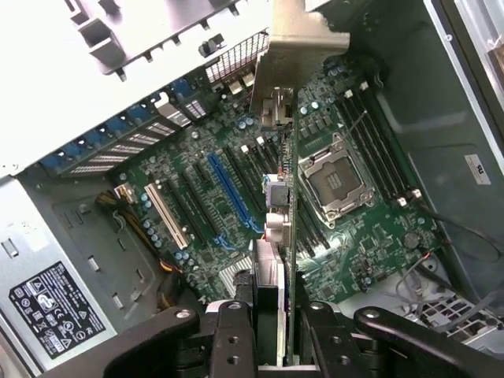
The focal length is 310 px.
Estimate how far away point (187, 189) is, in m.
0.374
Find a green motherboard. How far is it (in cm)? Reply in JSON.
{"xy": [368, 243], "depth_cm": 38.9}
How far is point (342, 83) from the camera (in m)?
0.370
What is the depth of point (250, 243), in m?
0.384
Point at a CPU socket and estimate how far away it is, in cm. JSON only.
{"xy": [339, 187], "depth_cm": 37.9}
